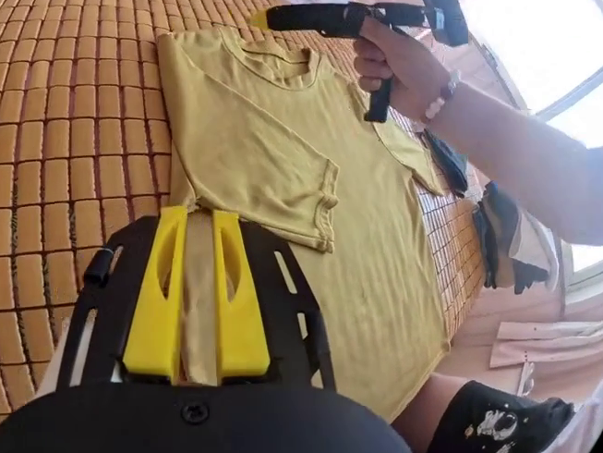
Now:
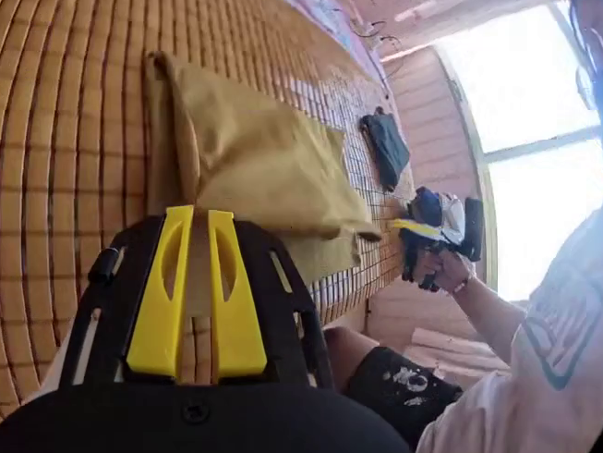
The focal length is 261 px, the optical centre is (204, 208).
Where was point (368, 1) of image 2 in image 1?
out of view
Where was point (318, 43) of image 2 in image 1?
[348, 45]
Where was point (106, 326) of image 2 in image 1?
on the gripper
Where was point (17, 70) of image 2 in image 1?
out of view
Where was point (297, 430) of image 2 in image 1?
on the gripper
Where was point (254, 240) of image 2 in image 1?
on the gripper
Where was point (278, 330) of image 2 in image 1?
on the gripper
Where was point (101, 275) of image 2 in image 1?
on the gripper
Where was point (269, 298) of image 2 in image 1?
on the gripper
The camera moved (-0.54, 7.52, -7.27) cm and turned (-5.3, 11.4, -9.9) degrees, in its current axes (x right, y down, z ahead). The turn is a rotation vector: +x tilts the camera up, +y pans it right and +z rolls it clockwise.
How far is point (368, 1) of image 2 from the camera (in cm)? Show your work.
Same point in image 1: out of view, so can't triangulate
Depth by eye ≈ 132.8 cm
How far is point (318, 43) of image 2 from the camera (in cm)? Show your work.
Same point in image 1: (348, 45)
Lens distortion: too large to triangulate
Depth by eye ≈ 60.3 cm
